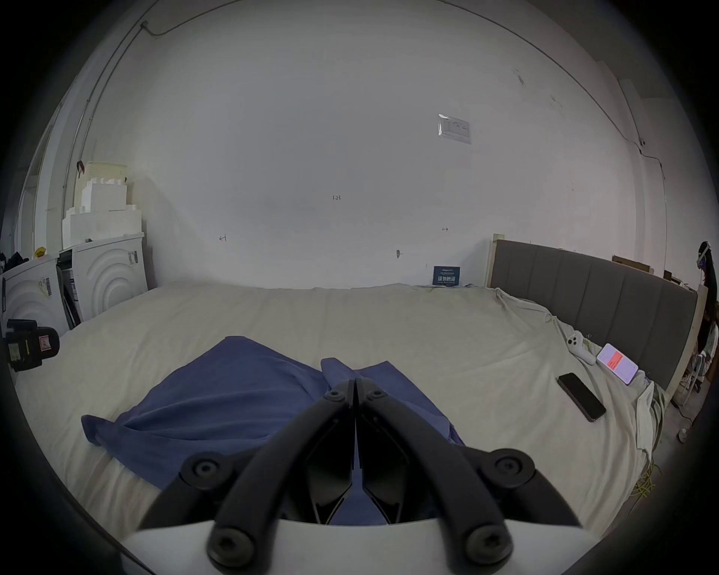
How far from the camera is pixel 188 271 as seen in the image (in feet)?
3.341

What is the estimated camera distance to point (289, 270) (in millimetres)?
1087

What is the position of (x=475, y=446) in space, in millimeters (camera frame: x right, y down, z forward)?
(181, 249, 241)

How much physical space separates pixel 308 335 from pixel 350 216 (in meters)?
0.697

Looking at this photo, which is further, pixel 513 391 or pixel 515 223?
pixel 515 223

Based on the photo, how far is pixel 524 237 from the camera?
3.850 feet

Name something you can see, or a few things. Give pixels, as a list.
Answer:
- dark phone (581,396)

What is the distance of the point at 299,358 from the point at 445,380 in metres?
0.327

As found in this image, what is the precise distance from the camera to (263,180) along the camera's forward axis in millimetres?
945

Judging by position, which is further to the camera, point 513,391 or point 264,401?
point 513,391

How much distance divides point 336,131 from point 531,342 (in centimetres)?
124.8

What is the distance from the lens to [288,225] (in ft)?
3.365

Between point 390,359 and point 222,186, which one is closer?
point 390,359

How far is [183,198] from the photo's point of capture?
0.900m

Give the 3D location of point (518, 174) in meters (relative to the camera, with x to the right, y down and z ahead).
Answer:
(1.082, -0.776, 1.047)

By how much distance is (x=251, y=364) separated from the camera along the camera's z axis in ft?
1.347

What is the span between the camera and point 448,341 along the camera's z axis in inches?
21.43

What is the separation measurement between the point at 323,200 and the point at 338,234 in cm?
19.6
